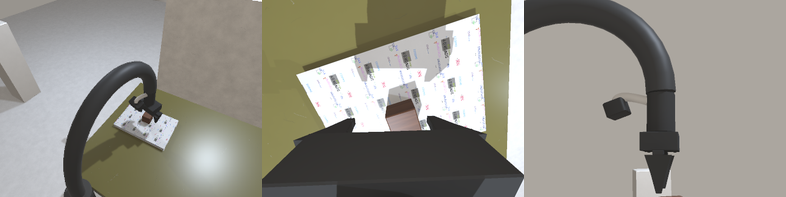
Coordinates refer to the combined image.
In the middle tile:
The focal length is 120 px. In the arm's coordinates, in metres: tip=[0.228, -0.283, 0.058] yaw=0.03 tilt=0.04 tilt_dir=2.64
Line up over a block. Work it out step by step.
Block: at (402, 116)
Where the gripper would land: (391, 103)
Gap right in the picture ~ 0.013 m
Gap up in the picture ~ -0.002 m
Picture right, in the arm's axes = (cos(yaw), sin(yaw)) = (cos(0.03), sin(0.03)) = (1.000, 0.030)
Picture up, in the arm's axes = (-sin(yaw), cos(yaw)) = (-0.030, 1.000)
Move = gap right * picture right + gap up * picture up = 0.013 * (1.000, 0.030) + (-0.002) * (-0.030, 1.000) = (0.013, -0.002) m
Target = tip + move = (0.228, -0.283) + (0.013, -0.002) = (0.241, -0.285) m
Length of the move = sqrt(0.013**2 + (-0.002)**2) = 0.013 m
Lined up before moving (within 0.02 m)? 0.013 < 0.02, so yes
